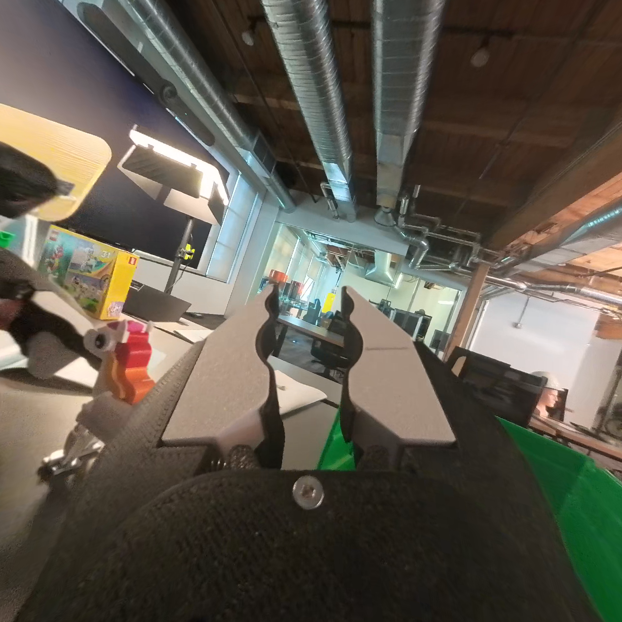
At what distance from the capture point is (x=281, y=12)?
1770mm

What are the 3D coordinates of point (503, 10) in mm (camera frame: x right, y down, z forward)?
(1414, -2209, 1916)

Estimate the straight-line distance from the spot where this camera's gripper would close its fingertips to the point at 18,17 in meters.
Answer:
1.96

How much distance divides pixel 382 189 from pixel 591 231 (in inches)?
91.71

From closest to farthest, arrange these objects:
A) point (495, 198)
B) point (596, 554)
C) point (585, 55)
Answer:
point (596, 554) → point (585, 55) → point (495, 198)

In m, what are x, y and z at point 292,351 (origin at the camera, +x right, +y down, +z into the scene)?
(-0.337, 0.743, 4.805)

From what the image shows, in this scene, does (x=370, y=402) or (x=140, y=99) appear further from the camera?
(x=140, y=99)

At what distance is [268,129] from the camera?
12.766 ft

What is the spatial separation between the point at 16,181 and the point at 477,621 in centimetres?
30.9

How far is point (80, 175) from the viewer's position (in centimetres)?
59.9

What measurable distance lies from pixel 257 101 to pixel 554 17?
2.87 m

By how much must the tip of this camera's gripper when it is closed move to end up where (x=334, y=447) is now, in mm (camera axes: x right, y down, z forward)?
(18, 117, 44)

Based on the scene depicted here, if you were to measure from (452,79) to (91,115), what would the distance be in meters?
3.02

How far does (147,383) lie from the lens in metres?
0.18

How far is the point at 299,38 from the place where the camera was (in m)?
1.91

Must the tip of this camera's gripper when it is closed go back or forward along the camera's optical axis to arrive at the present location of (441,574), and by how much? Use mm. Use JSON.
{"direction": "back", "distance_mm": 113}

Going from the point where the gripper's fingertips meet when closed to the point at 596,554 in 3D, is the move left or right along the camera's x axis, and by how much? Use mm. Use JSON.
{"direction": "right", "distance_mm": 250}

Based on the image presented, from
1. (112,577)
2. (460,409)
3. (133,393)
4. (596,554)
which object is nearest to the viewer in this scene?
(112,577)

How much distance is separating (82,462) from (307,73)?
288.2 cm

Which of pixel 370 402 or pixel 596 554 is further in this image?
pixel 596 554

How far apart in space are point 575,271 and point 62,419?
6393 millimetres

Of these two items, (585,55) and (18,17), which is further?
(585,55)

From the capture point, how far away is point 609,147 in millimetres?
2126

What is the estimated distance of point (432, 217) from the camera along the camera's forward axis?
4.62 meters

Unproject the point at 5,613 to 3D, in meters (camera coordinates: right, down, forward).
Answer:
(-0.130, 0.128, 0.111)

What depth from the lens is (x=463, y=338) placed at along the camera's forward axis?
181.59 inches

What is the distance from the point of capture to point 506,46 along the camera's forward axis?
2117mm
